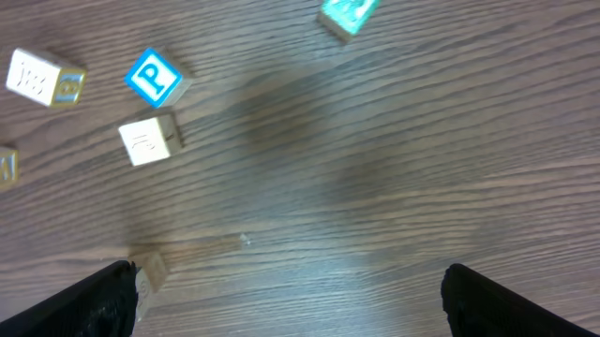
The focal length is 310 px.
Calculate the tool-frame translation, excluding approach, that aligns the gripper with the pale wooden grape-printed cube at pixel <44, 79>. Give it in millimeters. Shift 175 mm to the left and 40 mm up.
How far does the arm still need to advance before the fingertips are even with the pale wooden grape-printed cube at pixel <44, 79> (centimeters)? 14.1 cm from the fingertips.
